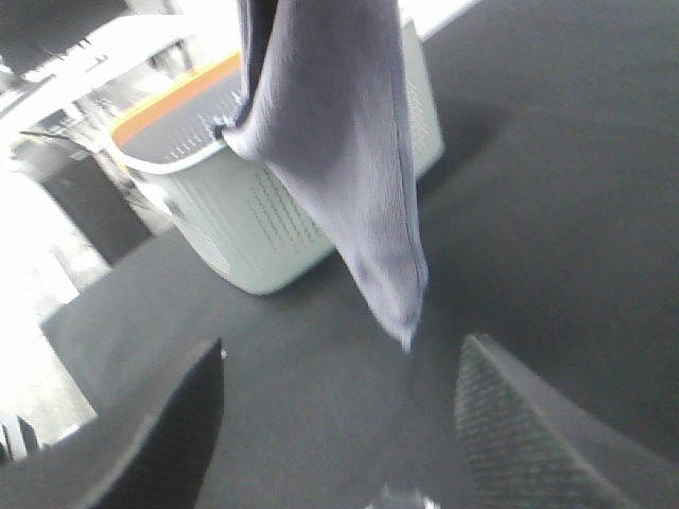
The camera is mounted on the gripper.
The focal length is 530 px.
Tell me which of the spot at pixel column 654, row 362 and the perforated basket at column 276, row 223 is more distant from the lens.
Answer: the perforated basket at column 276, row 223
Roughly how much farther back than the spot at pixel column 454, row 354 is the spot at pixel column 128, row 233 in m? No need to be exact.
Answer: 1.55 m
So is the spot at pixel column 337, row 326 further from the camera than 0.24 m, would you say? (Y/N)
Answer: Y
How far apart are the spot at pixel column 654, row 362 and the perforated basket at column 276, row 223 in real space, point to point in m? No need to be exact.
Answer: 0.35 m
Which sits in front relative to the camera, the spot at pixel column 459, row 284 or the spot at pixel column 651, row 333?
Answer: the spot at pixel column 651, row 333
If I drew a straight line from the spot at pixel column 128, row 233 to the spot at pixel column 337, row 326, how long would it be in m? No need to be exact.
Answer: 1.68 m
